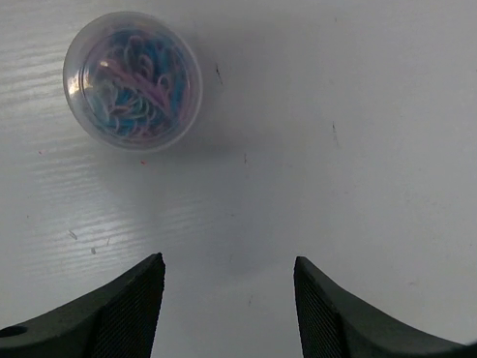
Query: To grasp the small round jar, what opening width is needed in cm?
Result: 6.0
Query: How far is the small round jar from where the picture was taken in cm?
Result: 16.9
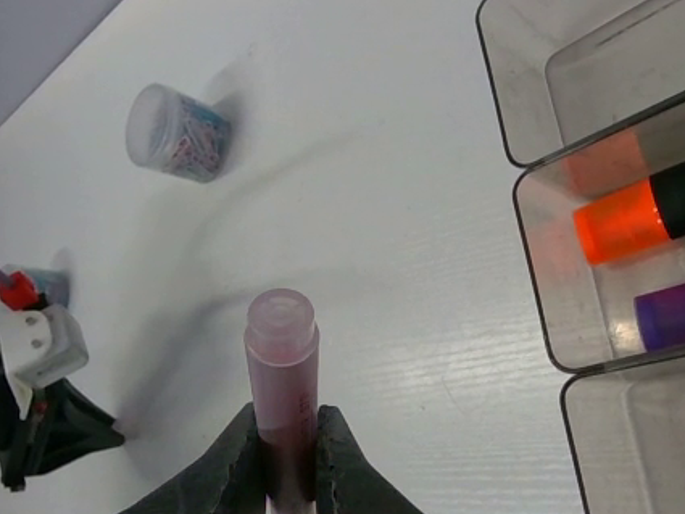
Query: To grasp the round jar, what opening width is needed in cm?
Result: 7.5
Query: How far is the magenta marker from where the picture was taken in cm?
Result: 9.7
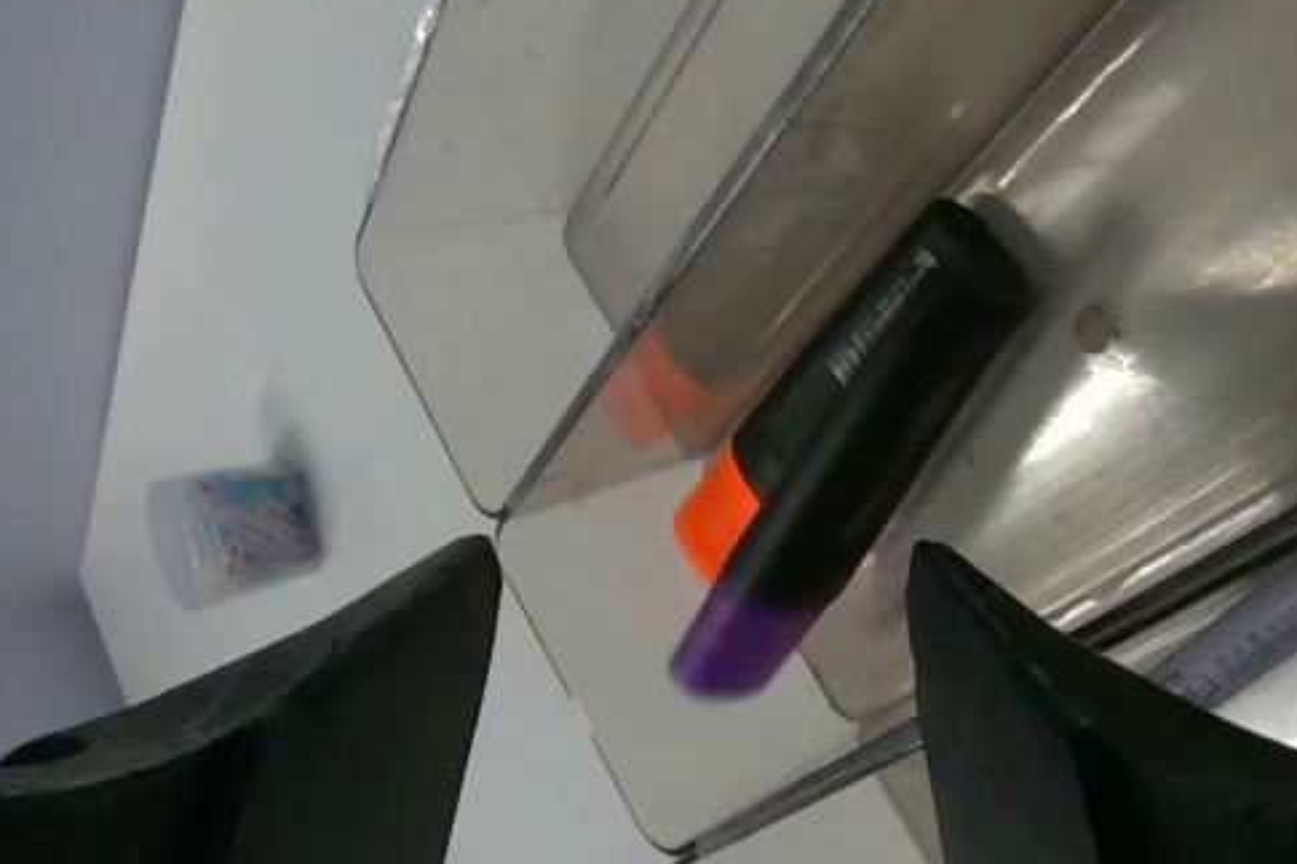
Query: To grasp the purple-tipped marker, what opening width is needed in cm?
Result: 3.7
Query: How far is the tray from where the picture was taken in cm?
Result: 24.6
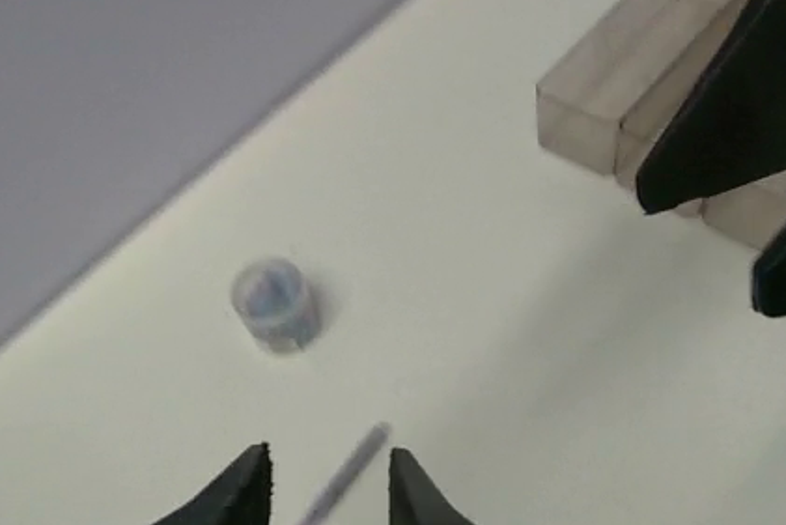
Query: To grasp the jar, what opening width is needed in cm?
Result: 5.8
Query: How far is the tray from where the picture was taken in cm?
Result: 65.1
